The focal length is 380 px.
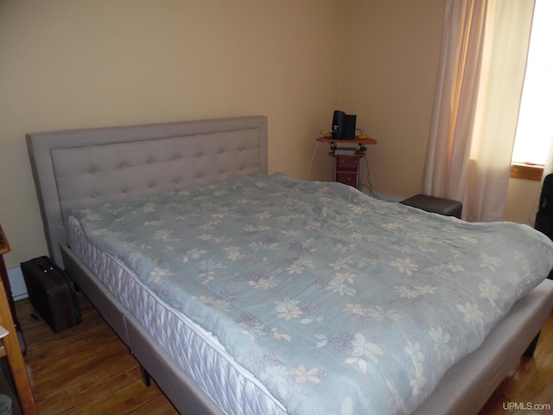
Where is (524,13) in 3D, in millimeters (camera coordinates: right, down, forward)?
(1799, -1410, 2734)

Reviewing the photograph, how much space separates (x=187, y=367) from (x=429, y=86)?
10.4 feet

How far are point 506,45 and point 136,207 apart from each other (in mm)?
2956

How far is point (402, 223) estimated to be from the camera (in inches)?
84.7

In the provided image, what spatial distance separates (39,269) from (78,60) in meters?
1.30

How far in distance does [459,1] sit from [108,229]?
3.12m

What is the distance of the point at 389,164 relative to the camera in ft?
12.9

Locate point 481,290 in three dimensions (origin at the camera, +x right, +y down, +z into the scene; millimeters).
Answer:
(808, 325, 1481)

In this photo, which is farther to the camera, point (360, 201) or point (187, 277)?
point (360, 201)

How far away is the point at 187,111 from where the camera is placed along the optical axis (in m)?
2.94

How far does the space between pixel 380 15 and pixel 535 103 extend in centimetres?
159

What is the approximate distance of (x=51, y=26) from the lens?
223 cm

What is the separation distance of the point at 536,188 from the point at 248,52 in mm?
2619

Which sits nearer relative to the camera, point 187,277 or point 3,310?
point 3,310

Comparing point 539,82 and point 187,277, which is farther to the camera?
point 539,82

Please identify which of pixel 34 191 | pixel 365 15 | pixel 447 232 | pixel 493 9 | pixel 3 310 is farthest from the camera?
pixel 365 15

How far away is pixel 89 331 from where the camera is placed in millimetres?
2193

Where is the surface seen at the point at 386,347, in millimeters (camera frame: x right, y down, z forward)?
(335, 424, 1145)

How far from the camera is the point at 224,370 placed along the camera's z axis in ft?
3.94

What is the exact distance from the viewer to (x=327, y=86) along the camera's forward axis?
3957 mm

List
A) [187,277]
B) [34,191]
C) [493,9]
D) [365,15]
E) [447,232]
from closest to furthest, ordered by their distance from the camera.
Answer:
[187,277] → [447,232] → [34,191] → [493,9] → [365,15]

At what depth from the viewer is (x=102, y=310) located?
201 cm

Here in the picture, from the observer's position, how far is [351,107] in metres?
4.07
